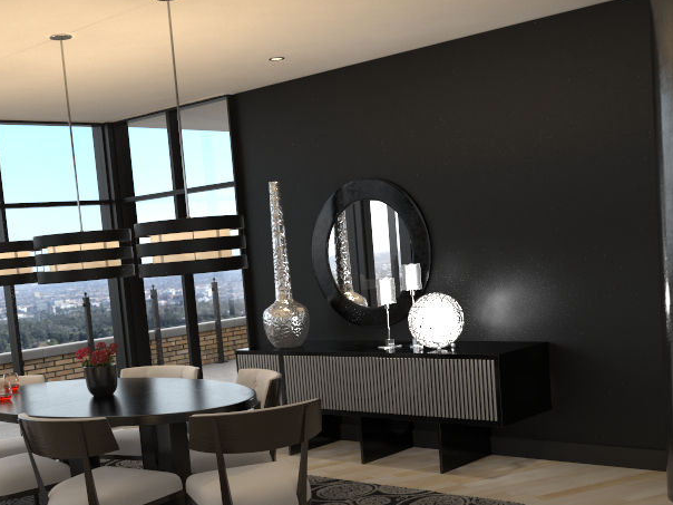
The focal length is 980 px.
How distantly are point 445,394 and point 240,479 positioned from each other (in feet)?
6.38

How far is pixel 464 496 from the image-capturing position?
5.53 metres

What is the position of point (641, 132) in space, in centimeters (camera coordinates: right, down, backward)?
(173, -67, -589)

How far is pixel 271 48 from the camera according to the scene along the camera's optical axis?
633 cm

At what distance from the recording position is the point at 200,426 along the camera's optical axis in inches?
168

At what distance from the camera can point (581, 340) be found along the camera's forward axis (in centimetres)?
618

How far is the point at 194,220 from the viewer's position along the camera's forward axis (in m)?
4.57

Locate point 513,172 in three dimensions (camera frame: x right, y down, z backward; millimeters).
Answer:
(1107, -494, -6422)

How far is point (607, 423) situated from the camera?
240 inches

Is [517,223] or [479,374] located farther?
[517,223]

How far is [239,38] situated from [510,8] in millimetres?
1568

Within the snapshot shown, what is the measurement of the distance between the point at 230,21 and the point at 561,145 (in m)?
2.15

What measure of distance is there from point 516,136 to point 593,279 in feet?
3.35

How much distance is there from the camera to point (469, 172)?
6623 mm

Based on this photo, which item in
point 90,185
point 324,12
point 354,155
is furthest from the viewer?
point 90,185

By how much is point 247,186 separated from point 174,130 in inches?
38.3

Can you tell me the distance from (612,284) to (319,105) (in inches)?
101

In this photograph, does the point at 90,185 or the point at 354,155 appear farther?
the point at 90,185

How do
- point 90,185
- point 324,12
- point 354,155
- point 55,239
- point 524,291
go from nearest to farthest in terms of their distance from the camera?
point 55,239
point 324,12
point 524,291
point 354,155
point 90,185

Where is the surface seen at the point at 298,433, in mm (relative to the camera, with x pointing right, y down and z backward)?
(-172, 814, -4391)

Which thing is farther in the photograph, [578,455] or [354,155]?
[354,155]

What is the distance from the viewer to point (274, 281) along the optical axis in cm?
781

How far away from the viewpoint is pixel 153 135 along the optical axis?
8.61 m
